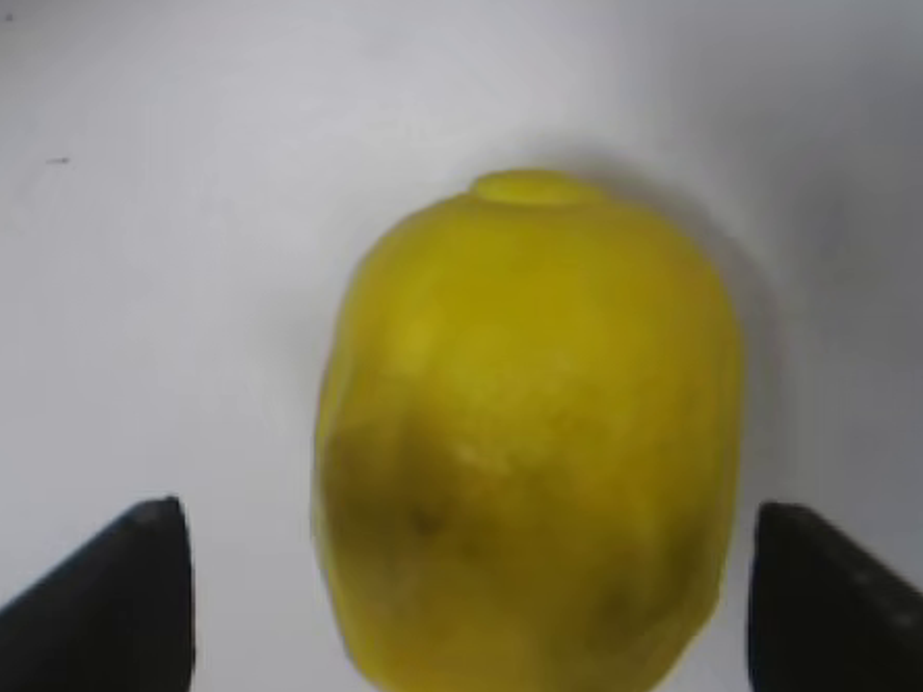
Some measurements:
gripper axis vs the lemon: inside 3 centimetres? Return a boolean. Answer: True
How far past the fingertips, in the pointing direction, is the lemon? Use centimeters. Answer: 0.6 centimetres
